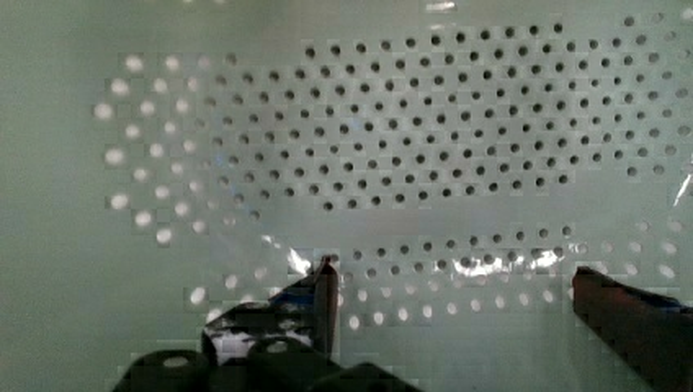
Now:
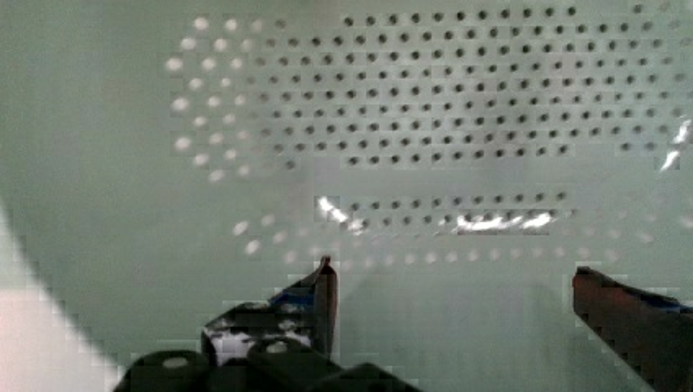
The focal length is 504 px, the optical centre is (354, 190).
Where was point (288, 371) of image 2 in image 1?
on the gripper
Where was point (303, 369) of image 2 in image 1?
on the gripper
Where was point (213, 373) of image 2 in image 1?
on the gripper
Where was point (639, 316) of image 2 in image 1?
on the gripper
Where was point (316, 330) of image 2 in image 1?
on the gripper
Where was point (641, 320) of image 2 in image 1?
on the gripper
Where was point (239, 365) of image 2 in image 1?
on the gripper
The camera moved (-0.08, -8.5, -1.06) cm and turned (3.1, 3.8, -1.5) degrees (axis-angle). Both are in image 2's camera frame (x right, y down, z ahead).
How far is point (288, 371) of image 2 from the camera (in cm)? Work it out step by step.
In image 1: it moves with the camera, so can't triangulate
Depth by eye ≈ 9.5 cm
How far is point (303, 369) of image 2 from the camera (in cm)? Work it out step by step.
In image 1: it moves with the camera, so can't triangulate
Depth by eye ≈ 9.6 cm
